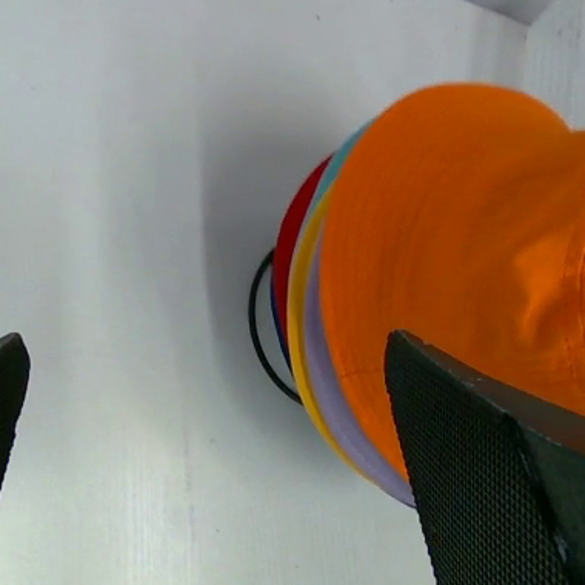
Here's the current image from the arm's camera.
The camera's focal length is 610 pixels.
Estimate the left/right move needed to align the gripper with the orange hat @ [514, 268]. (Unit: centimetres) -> right by 12.0 cm
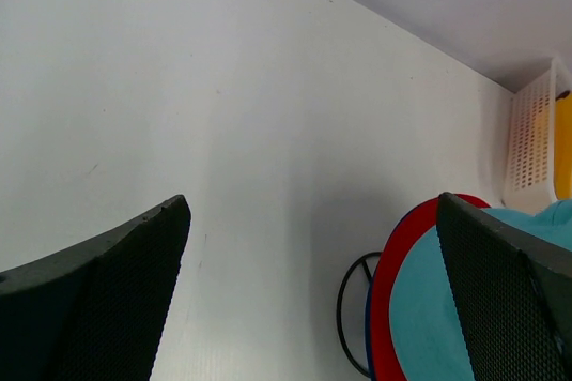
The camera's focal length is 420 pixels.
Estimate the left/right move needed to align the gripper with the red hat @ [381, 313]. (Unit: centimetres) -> right by 5.8 cm
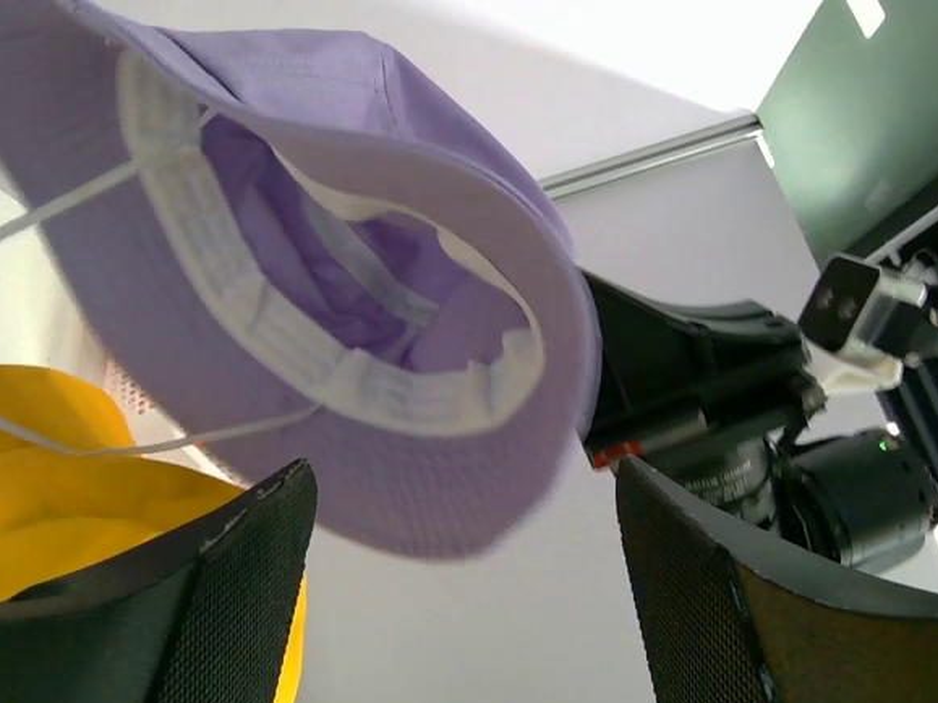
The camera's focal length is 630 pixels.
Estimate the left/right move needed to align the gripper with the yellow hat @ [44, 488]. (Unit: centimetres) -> left by 15.4 cm
